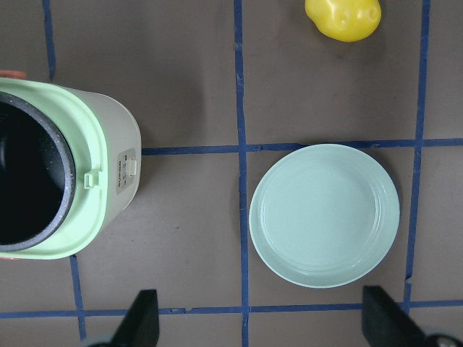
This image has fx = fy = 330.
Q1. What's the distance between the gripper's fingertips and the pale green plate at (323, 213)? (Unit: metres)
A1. Approximately 0.323 metres.

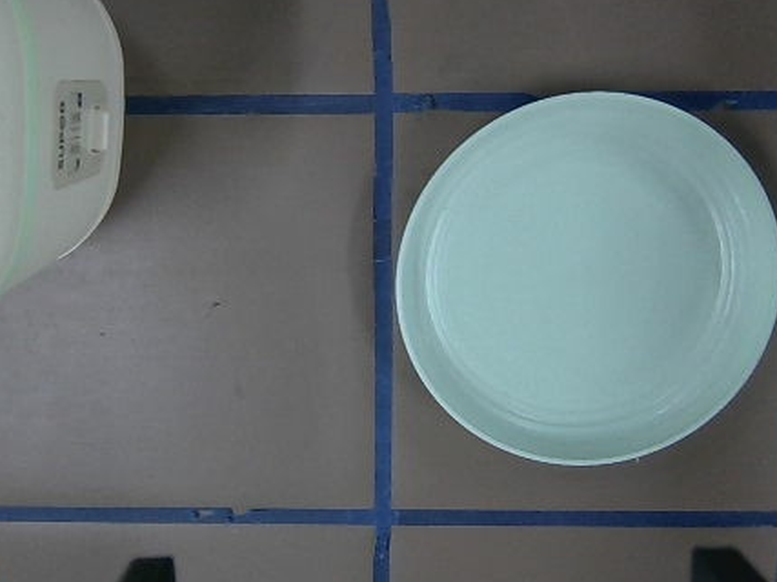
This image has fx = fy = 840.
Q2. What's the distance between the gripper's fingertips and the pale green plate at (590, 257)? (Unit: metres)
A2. Approximately 0.320 metres.

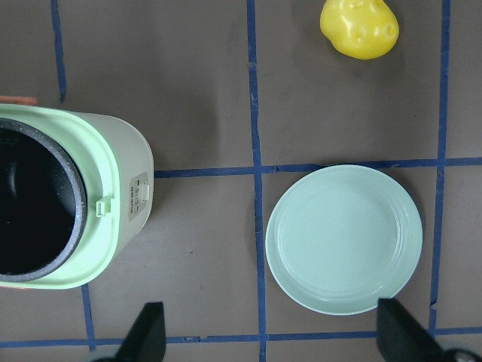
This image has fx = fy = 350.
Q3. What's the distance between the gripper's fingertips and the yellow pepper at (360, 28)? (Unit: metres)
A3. Approximately 0.338 metres.

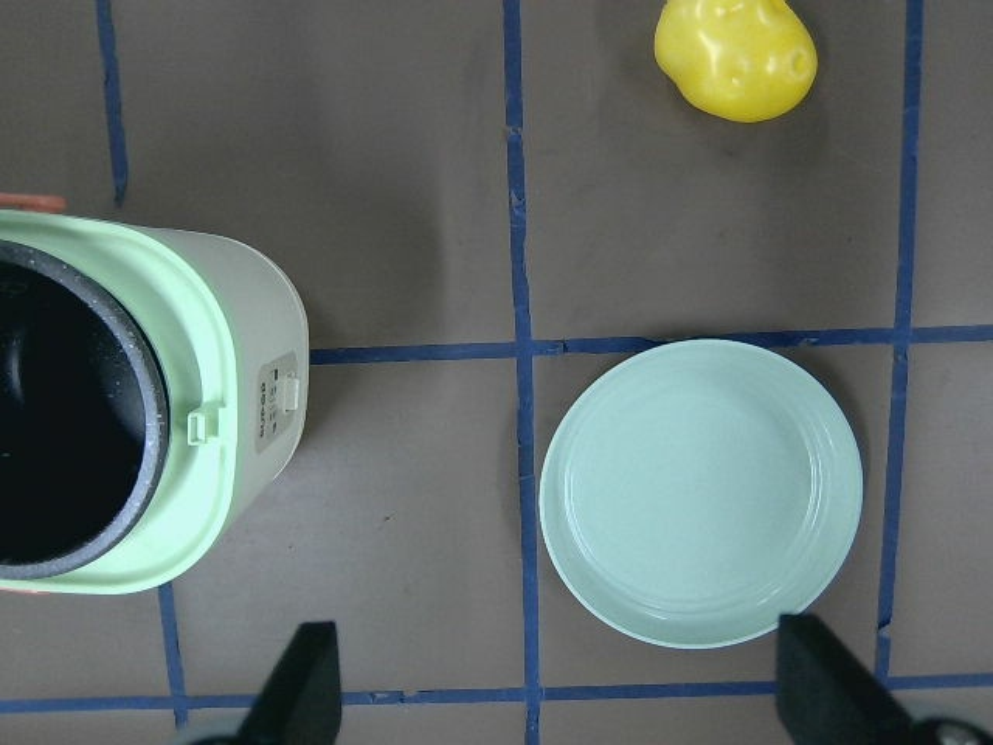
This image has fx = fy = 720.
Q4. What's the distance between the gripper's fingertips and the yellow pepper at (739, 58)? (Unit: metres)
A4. Approximately 0.337 metres.

